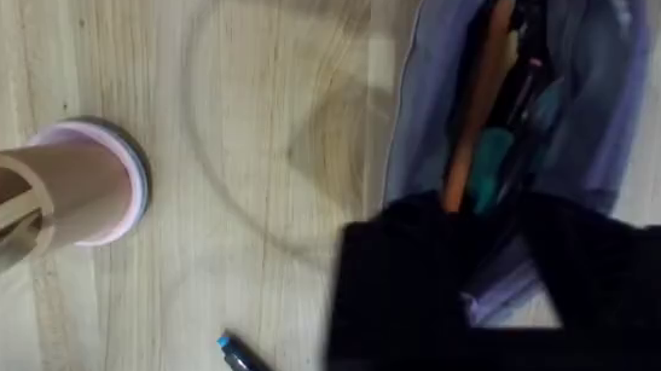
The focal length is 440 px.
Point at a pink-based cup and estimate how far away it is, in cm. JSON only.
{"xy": [79, 180], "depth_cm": 23.8}
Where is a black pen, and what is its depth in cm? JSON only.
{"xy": [526, 65], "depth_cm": 23.0}
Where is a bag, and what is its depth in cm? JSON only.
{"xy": [604, 83], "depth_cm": 18.3}
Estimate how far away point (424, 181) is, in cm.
22.6
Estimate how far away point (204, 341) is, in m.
0.31
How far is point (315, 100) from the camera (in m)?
0.27
